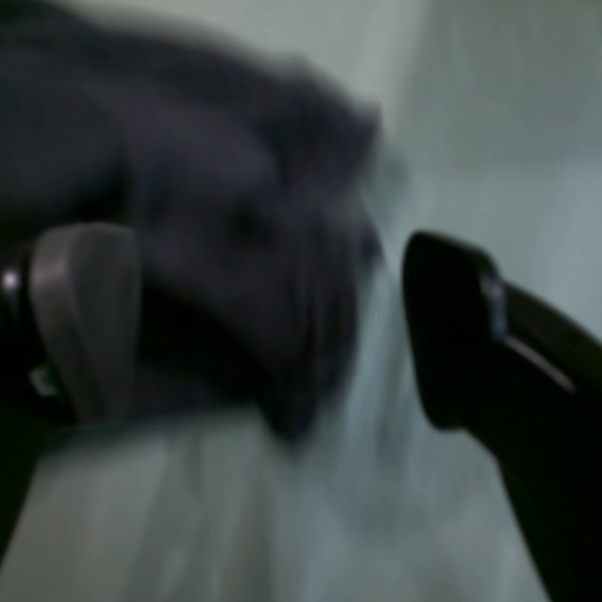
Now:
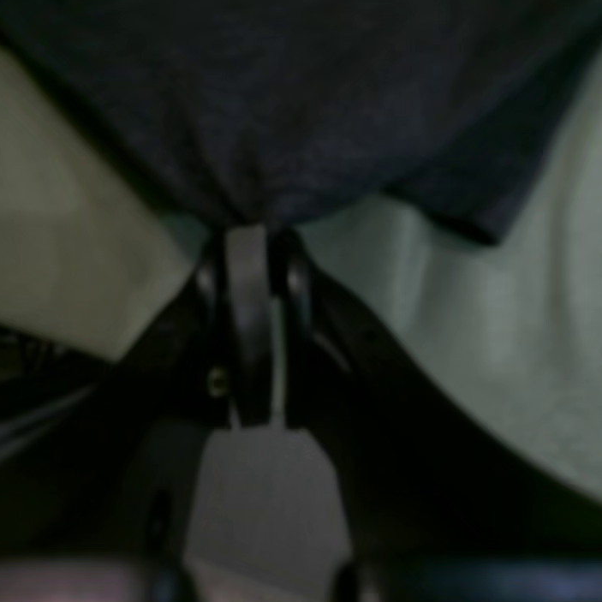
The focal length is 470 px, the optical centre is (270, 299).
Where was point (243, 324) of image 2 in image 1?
moved
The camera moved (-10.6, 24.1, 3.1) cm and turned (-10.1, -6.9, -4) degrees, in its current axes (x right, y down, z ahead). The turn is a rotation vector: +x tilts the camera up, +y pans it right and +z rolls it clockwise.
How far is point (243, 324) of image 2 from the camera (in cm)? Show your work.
Match in image 1: it moved, so can't triangulate
Estimated depth: about 10.0 cm
